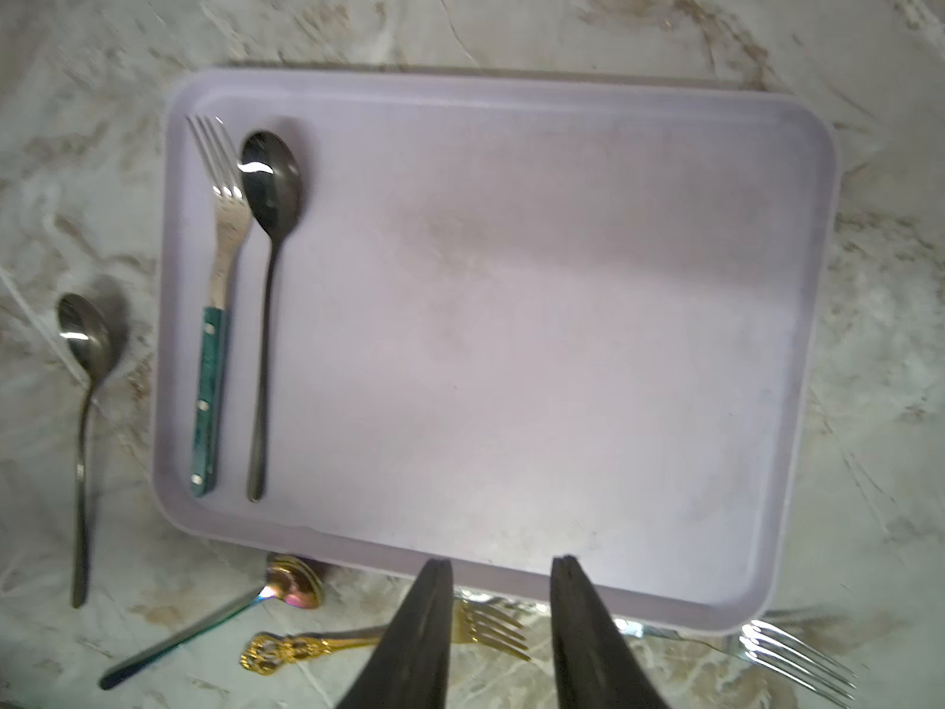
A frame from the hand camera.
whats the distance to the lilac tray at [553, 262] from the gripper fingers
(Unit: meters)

0.168 meters

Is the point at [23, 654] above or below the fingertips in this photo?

Below

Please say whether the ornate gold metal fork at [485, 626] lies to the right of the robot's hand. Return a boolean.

False

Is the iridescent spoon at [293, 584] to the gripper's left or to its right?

Left

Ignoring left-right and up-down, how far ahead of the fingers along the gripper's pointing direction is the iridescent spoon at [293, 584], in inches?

3.9 inches

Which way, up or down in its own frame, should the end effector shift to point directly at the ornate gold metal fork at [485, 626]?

Down

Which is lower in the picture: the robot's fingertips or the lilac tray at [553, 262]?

The robot's fingertips

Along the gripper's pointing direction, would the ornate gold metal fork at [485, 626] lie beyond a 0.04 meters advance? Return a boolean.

True

